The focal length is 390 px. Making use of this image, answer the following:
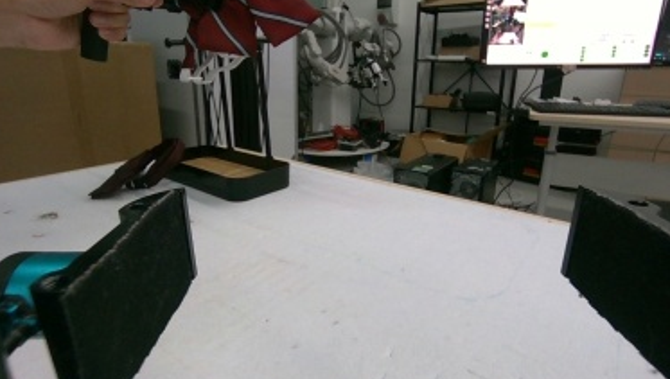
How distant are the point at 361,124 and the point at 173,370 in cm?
326.7

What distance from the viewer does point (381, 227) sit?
39.9 centimetres

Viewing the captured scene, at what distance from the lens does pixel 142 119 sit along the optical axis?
1893 mm

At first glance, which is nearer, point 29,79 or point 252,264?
point 252,264

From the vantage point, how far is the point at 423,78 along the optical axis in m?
3.42

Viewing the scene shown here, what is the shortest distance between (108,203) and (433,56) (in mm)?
2972

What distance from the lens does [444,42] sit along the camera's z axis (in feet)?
10.14

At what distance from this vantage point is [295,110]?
2595 mm

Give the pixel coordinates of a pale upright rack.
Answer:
(216, 87)

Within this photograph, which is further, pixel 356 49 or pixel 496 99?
pixel 356 49

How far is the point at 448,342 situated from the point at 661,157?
2436mm

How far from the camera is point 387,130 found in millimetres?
3636

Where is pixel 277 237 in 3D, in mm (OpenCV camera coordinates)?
(-55, 46, 373)

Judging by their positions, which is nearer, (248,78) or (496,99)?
(248,78)

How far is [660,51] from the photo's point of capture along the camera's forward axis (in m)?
1.41

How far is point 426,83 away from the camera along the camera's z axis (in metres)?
3.41

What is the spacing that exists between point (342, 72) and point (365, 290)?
2.84 metres

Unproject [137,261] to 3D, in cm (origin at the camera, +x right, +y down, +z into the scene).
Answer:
(-3.5, 1.3, 6.9)
